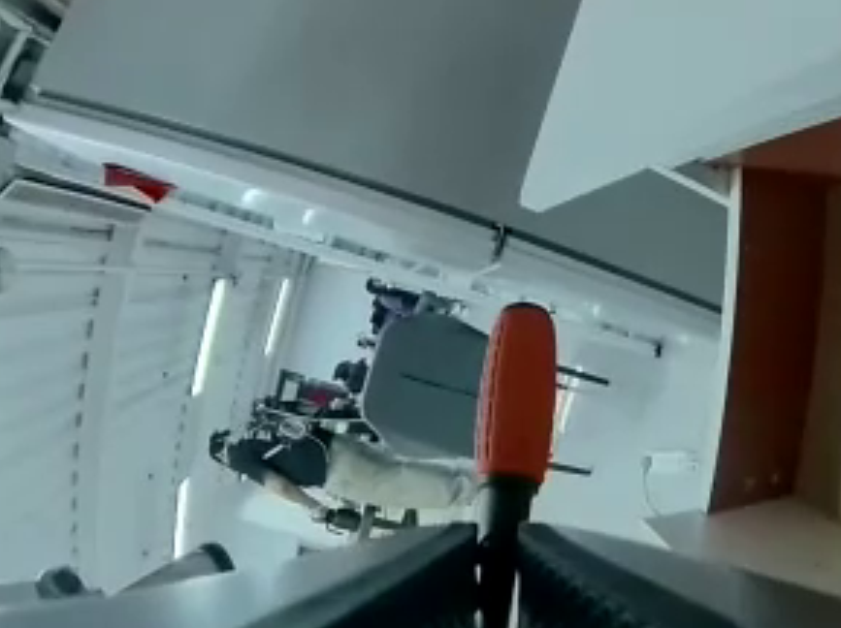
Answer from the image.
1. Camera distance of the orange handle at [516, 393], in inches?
4.8 inches
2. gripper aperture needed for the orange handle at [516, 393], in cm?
2.2 centimetres
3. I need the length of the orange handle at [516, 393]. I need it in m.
0.049 metres
